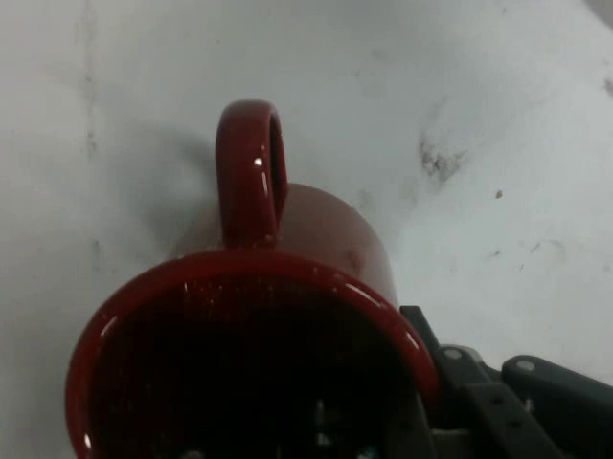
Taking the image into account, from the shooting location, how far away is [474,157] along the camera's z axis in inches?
9.53

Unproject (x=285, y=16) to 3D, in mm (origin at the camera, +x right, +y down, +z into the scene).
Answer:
(-8, -86, 236)

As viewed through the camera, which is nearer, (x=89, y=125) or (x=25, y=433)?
(x=89, y=125)

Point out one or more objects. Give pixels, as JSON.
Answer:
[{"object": "red mug", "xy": [288, 324]}]

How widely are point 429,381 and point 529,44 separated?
167mm

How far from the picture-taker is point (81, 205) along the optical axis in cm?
25.0

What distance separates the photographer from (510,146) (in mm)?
241

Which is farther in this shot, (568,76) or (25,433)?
(25,433)

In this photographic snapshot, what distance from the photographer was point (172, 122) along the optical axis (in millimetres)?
243

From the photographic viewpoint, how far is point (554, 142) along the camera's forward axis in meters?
0.240

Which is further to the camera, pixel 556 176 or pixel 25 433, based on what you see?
pixel 25 433

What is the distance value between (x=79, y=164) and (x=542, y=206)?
0.641 ft

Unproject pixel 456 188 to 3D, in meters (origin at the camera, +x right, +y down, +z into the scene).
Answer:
(0.063, -0.017, 0.244)

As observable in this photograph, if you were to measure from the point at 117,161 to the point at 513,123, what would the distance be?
166mm

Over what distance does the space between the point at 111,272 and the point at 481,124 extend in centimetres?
16.9

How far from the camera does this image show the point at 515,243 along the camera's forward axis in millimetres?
247

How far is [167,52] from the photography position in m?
0.239

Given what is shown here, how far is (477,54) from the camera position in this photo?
9.28 inches
